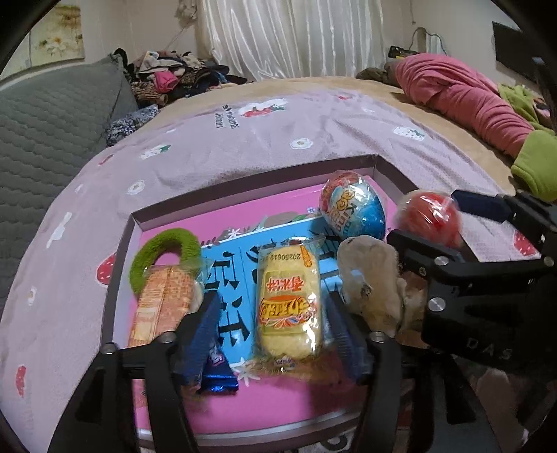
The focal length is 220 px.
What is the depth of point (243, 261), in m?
0.183
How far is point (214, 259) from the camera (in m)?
0.189
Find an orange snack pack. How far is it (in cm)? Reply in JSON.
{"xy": [159, 307], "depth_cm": 11.0}
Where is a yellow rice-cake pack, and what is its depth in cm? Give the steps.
Position in the image: (289, 299)
Edges: (256, 297), (320, 297)
Size in the image = 320 - 256 = 64 px
True size: about 3.9 cm
Distance from the camera = focal length * true size / size in the image = 220 * 3.9 / 64 = 13.4 cm
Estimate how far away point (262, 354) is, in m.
0.130
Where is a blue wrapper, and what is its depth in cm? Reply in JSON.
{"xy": [216, 379], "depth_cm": 10.5}
